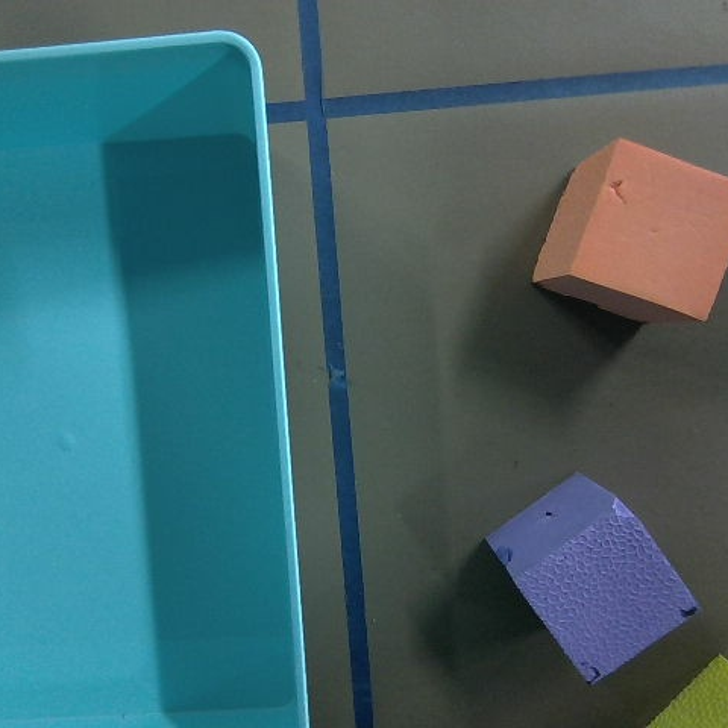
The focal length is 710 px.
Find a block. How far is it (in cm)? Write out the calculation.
Position in the image: (648, 223)
Opposite edges: (558, 203), (727, 266)
Size in pixels = √((727 - 558)² + (266 - 203)²) = 180 px
True size ≈ 8.1 cm
Depth = focal length · true size / size in pixels = 710 · 8.1 / 180 = 31.9 cm
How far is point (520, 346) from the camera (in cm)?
36.1
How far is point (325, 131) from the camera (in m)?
0.355
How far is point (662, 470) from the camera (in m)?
0.365
